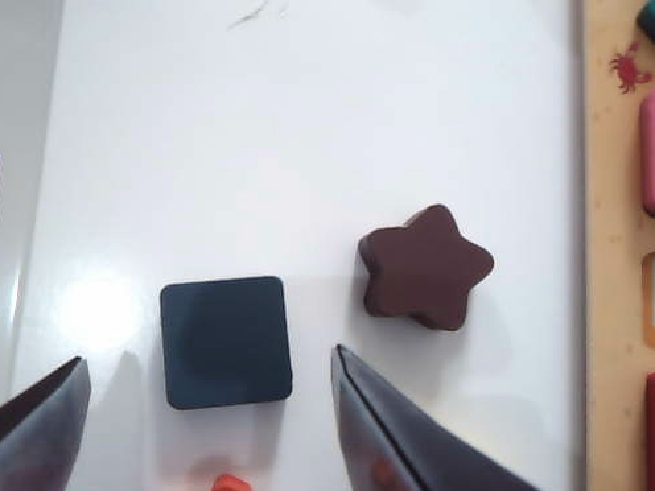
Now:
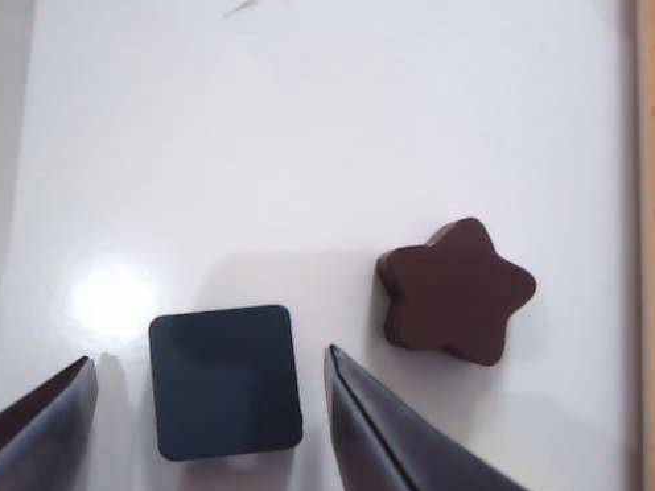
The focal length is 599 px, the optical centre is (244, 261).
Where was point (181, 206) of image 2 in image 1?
[188, 191]
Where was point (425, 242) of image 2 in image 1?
[401, 224]
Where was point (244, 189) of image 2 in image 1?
[244, 177]
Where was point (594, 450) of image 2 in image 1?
[543, 407]
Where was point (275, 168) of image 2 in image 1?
[271, 159]
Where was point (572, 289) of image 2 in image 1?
[525, 268]
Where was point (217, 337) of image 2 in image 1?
[220, 302]
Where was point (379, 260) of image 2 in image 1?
[361, 240]
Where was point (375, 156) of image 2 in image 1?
[358, 151]
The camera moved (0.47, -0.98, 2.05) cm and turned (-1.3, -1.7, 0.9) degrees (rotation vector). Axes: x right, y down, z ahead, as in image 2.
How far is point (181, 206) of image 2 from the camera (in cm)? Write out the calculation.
Same point in image 1: (188, 191)
Lens distortion: small
Corrected for the turn = (188, 191) rotated by (1.3, 1.7, -0.9) degrees = (205, 178)
Parallax in y = 178 - 206 = -28 px
Pixels from centre = 178 - 261 = -83 px
Depth = (focal length × move down - pixels from centre × move ahead) / parallax = (599 × (-0.98) - (-83) × 2.05) / (-28) = (-587.02 - (-170.15)) / (-28) = -416.87 / (-28) = 14.9 cm
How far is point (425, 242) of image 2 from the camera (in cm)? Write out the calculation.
Same point in image 1: (401, 224)
Lens distortion: small
Corrected for the turn = (401, 224) rotated by (1.3, 1.7, -0.9) degrees = (420, 207)
Parallax in y = 207 - 242 = -35 px
Pixels from centre = 207 - 261 = -54 px
Depth = (focal length × move down - pixels from centre × move ahead) / parallax = (599 × (-0.98) - (-54) × 2.05) / (-35) = (-587.02 - (-110.7)) / (-35) = -476.32 / (-35) = 13.6 cm
